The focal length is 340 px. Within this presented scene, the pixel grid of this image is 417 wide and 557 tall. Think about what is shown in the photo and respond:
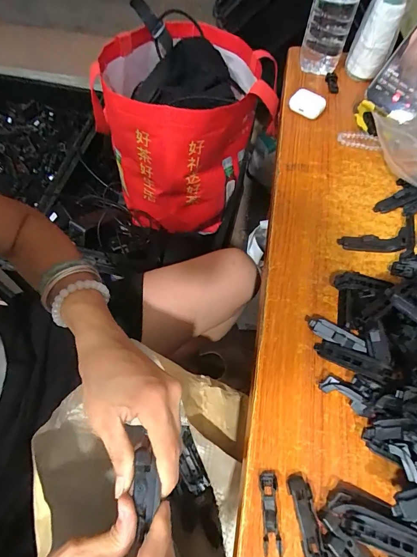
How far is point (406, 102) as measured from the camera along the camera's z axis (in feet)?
1.509

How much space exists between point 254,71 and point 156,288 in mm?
466

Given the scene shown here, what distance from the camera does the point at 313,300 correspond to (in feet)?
1.183

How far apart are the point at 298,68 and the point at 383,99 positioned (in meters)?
0.179

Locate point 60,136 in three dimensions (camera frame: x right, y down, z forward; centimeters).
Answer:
(-41.2, -39.5, 96.2)

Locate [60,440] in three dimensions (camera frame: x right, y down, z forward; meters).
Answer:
(-0.160, 0.175, 0.365)

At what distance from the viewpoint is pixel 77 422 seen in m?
0.395

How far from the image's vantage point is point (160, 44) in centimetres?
65.2

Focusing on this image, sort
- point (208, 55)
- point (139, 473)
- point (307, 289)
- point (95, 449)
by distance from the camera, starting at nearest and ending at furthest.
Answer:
point (139, 473), point (307, 289), point (95, 449), point (208, 55)

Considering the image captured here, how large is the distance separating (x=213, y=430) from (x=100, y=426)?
17.0cm

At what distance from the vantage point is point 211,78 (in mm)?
663

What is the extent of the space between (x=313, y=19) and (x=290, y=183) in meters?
0.279

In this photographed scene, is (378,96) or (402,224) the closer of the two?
(402,224)

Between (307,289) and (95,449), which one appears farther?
(95,449)

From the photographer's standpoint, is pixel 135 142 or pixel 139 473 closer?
pixel 139 473

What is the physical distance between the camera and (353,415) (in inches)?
11.89

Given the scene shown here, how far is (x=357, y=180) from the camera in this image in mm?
453

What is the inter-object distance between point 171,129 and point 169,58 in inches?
9.04

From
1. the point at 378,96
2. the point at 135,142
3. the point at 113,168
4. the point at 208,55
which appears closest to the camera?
the point at 378,96

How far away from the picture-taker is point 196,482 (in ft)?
2.081

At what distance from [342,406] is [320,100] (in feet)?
1.373

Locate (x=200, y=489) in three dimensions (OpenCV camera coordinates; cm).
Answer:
(-1.5, 39.9, 63.0)

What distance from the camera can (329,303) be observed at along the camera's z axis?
1.184 ft
